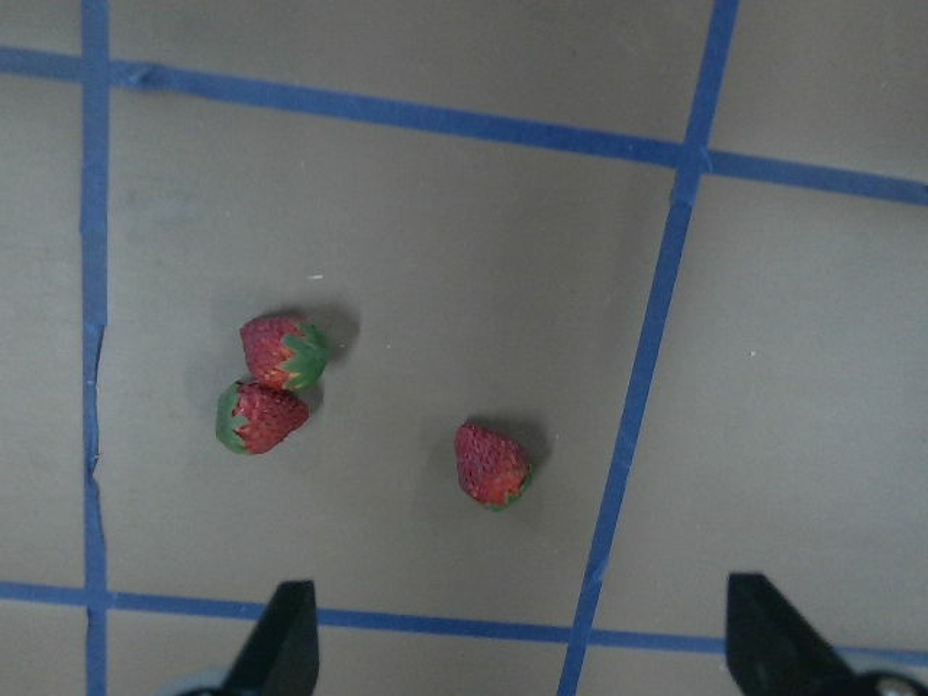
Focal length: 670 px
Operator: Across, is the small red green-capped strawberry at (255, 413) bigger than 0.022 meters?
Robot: yes
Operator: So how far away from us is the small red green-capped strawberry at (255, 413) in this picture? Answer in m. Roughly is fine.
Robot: 0.27 meters
